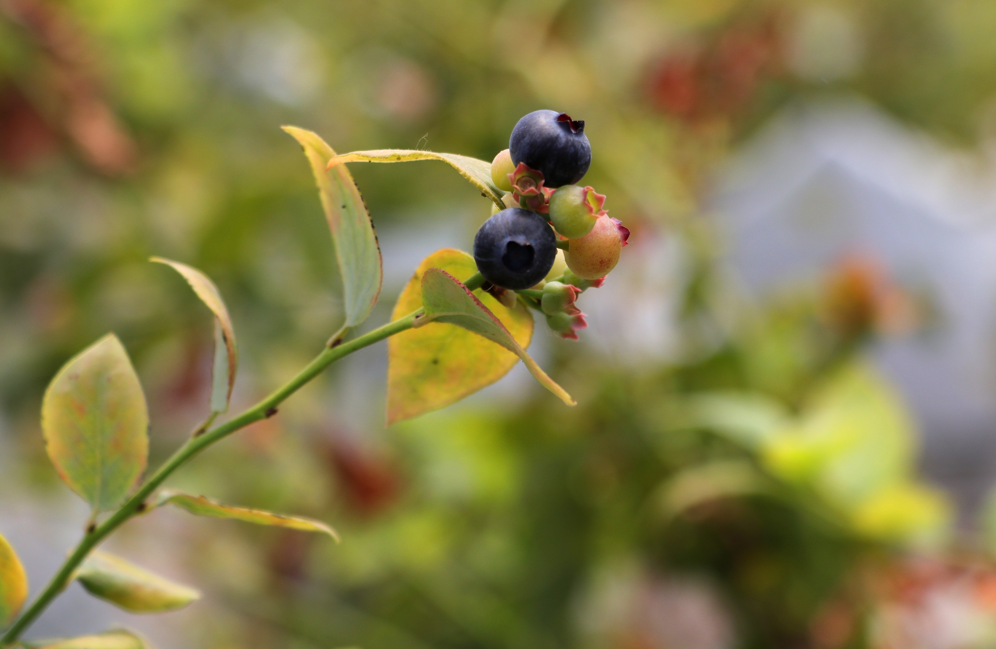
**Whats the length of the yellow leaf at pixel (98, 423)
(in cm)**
2.9

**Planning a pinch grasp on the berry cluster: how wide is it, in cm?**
2.1

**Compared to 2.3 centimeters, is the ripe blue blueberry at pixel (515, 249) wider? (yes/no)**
no

